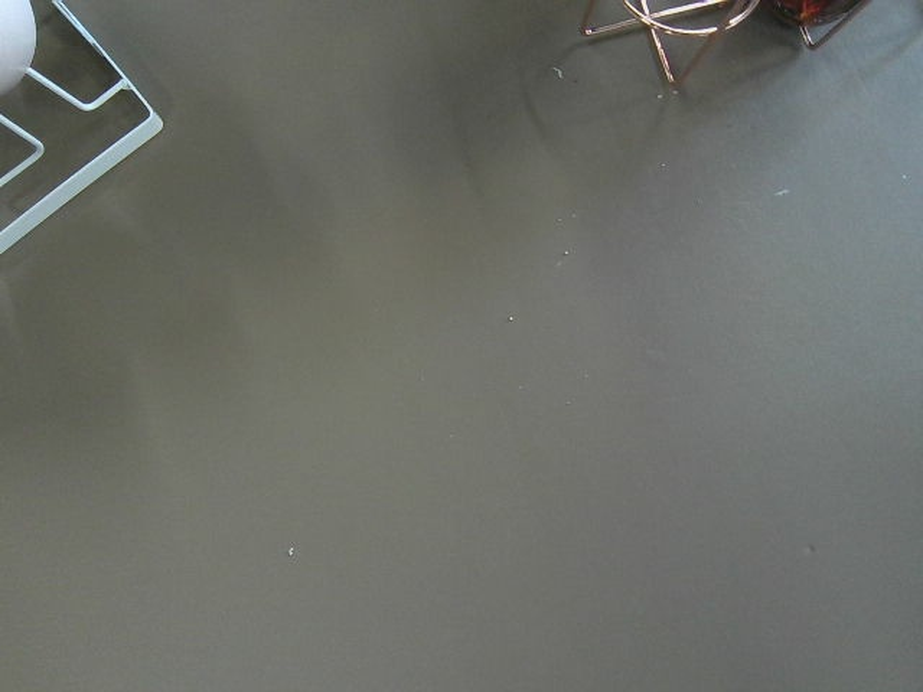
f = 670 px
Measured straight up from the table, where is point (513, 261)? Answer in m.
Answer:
0.000
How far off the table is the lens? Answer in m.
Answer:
0.367
